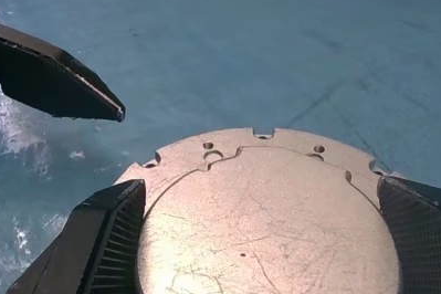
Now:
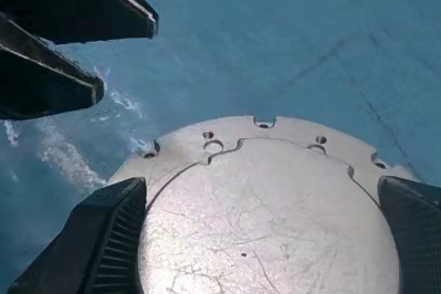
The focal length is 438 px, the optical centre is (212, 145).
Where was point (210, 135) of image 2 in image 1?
moved
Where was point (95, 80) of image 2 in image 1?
moved
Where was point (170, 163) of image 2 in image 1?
moved
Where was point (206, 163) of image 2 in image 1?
moved
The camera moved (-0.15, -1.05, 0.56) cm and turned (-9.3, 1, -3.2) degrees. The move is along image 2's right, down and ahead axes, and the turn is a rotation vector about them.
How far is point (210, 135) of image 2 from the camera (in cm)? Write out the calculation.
In image 1: it moved, so can't triangulate
Depth by eye ≈ 12.1 cm
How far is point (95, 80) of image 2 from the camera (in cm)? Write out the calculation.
In image 1: it moved, so can't triangulate
Depth by eye ≈ 10.4 cm
